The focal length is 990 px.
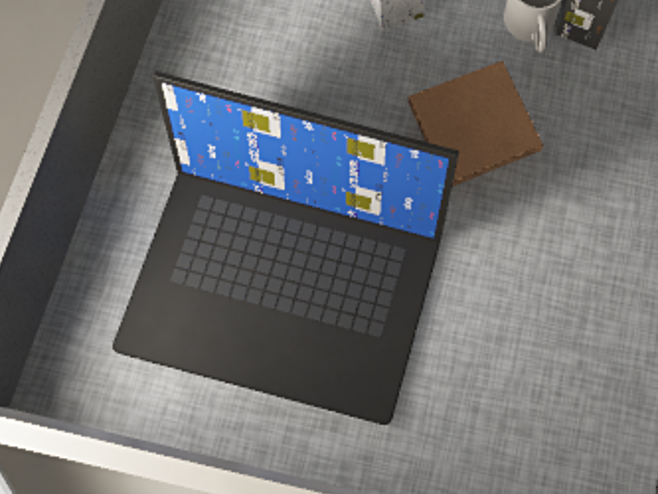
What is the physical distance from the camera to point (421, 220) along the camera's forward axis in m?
1.20

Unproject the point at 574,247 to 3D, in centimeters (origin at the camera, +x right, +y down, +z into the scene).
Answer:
(30.8, 0.4, 123.9)

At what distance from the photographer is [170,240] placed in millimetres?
1270

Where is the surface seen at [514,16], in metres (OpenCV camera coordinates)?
(0.239, -0.298, 1.256)

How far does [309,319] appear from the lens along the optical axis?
1.24m

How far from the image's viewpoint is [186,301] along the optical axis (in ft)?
4.11

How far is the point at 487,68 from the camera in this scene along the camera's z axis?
50.11 inches

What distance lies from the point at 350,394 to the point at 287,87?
0.40m

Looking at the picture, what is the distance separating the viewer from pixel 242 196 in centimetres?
127.5

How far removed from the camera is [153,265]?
49.80 inches

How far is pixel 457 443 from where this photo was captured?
3.945 feet

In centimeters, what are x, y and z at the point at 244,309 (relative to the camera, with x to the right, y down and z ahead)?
(-9.9, 7.2, 124.5)

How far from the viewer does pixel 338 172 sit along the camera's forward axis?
116.3 centimetres
